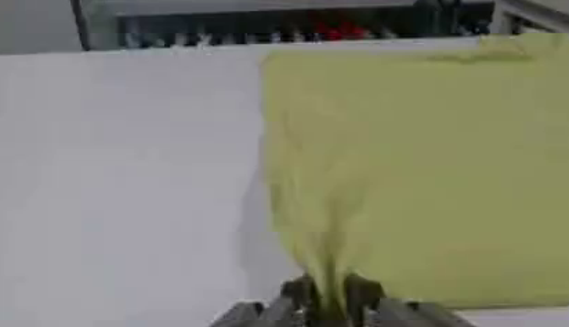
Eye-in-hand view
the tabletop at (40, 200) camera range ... 29.6 centimetres
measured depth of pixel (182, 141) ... 35.6 centimetres
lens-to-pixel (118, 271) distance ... 24.1 centimetres
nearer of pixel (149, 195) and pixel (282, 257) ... pixel (282, 257)
